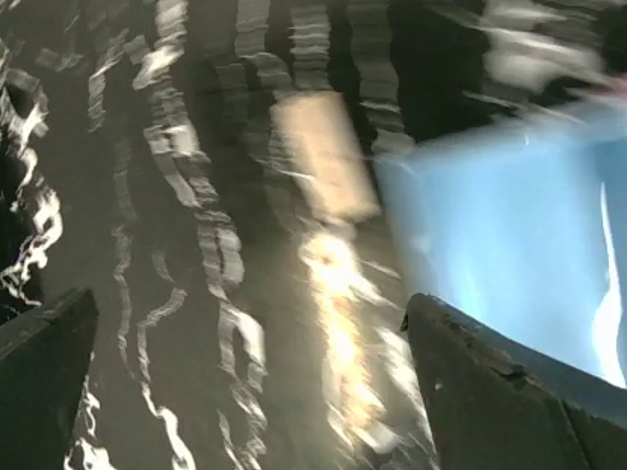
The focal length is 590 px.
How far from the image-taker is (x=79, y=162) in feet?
0.97

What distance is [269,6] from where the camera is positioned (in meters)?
0.26

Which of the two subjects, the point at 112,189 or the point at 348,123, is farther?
the point at 112,189

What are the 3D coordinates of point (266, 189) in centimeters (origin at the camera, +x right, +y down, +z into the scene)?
(-2.3, -2.1, 27.7)

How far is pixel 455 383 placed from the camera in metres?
0.12

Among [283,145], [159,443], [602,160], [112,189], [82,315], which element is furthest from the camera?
[159,443]

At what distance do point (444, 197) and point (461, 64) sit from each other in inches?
2.19

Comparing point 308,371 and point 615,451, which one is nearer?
point 615,451

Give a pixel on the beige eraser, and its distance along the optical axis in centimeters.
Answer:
(325, 156), 25.7 centimeters

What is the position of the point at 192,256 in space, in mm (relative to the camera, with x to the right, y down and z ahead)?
(-61, 11, 292)

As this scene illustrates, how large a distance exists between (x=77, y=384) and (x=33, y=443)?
0.03 meters

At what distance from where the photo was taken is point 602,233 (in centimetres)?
24.7

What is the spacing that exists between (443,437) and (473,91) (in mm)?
164

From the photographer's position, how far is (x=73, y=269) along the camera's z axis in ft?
1.02

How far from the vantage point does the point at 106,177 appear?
0.968 feet

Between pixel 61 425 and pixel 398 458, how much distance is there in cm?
20.0

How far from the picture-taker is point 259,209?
0.28 m

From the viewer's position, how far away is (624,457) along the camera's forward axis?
2.67 inches
